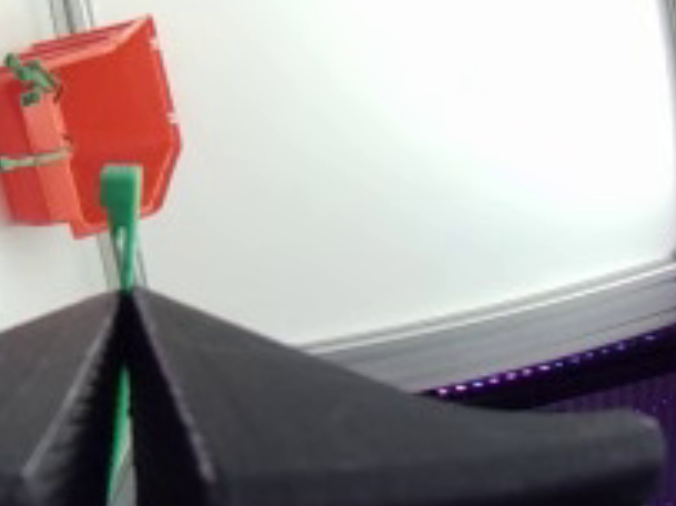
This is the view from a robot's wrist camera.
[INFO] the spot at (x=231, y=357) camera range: 7.4 cm
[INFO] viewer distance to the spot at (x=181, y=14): 83.0 cm
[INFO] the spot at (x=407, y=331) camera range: 91.1 cm
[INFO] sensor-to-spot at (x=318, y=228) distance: 90.4 cm
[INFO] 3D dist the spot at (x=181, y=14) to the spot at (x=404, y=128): 29.4 cm
